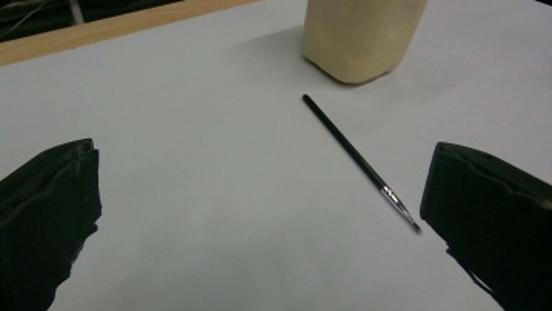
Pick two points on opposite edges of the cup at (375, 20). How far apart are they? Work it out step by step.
Actual size ≈ 10.0 cm
Edges: (305, 20), (418, 20)
Apparent size = 418 − 305 = 113 px
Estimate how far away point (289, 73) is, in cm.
34.0
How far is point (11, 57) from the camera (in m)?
0.387
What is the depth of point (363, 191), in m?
0.238
